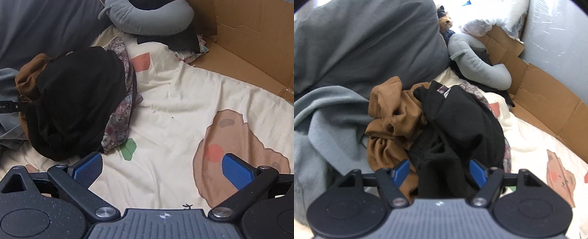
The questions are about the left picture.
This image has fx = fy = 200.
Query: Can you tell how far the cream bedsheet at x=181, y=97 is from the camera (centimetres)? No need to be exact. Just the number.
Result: 45
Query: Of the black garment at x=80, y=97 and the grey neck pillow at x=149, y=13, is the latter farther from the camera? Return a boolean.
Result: True
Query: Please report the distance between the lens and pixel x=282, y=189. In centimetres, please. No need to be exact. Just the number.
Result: 7
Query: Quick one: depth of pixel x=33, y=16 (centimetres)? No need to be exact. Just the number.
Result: 50
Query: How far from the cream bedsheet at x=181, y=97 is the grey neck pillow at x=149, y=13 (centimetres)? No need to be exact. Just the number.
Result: 27
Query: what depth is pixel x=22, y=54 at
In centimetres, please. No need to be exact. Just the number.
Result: 54
